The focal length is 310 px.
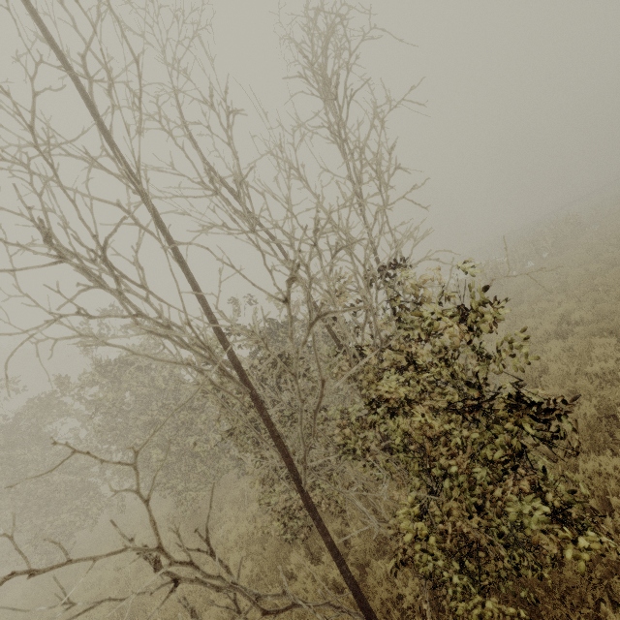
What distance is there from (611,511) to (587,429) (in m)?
1.34

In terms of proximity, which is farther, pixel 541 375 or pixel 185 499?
pixel 185 499

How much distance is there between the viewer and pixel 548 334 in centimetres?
944

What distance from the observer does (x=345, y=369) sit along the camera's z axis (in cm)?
397

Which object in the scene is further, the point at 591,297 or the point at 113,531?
the point at 113,531

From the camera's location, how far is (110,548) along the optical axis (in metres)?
9.79

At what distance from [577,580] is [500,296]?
14.9 metres

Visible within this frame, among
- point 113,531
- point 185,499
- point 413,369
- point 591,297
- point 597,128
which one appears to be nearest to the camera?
point 413,369

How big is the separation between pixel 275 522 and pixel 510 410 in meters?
5.11

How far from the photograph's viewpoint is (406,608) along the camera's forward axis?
14.3 ft

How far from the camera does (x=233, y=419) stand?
218 inches

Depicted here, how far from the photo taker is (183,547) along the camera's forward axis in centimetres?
229

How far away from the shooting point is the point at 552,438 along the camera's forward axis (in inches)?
83.9

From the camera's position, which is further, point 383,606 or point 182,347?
point 383,606

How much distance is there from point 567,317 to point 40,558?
759 inches

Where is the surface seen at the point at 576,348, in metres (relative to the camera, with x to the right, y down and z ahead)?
(6.29, 0.90, 7.31)

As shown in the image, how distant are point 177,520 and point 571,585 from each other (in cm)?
1010

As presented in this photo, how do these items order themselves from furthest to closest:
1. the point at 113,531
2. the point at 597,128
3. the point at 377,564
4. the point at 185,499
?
the point at 597,128, the point at 113,531, the point at 185,499, the point at 377,564

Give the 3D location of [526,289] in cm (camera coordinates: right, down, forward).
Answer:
(1057, -102, 1514)

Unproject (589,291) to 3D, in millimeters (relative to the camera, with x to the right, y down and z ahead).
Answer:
(10002, -676, 11094)
